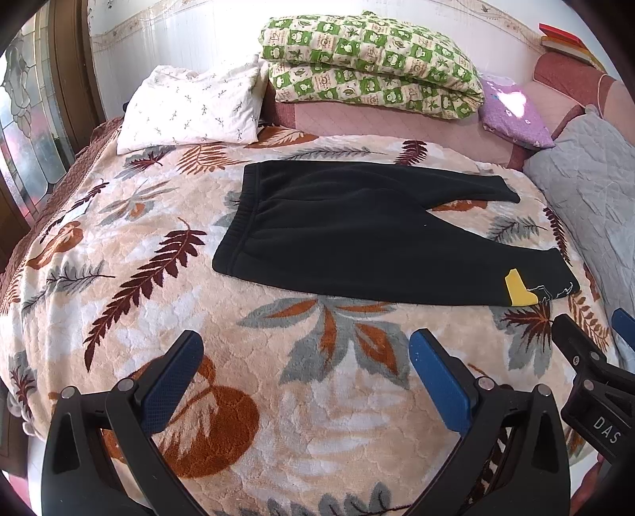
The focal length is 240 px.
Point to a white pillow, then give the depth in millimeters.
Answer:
(191, 111), 422 millimeters

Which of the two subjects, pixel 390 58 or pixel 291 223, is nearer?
pixel 291 223

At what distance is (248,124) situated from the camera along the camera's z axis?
455 mm

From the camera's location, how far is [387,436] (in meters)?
0.143

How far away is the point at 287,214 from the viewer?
0.298 meters

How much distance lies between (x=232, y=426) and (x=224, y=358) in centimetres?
6.0

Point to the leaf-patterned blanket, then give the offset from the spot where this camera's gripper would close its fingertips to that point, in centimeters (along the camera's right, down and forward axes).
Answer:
[278,377], offset (-2.2, 5.8, 4.8)

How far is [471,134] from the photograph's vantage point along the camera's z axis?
460 millimetres

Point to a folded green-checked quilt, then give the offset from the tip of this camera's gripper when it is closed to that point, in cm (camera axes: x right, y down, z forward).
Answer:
(369, 64), offset (12.3, -41.2, 21.5)

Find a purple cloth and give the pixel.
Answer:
(512,115)

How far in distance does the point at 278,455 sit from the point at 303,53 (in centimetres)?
57.3

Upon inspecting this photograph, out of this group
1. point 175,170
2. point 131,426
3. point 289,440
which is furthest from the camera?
point 175,170

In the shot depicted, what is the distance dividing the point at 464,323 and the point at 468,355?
0.121 feet

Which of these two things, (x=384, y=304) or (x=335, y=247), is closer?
(x=384, y=304)

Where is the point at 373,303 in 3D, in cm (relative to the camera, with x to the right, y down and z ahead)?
(6.6, 4.2, 23.1)

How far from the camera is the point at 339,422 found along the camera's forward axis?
0.154 meters

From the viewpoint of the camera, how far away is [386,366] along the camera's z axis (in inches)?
7.29

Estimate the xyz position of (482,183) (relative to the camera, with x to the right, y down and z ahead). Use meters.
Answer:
(0.366, -0.160, 0.390)

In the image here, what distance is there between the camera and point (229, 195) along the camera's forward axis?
353 millimetres

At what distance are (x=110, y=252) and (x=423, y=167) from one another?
557 mm

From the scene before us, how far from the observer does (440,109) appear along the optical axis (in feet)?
1.322
